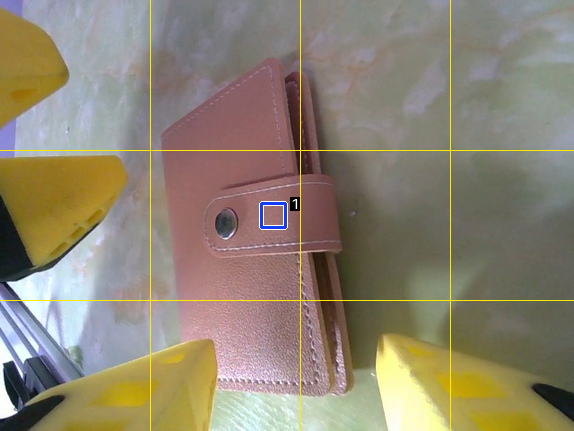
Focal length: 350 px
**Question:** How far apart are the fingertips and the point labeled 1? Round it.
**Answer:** 4 cm

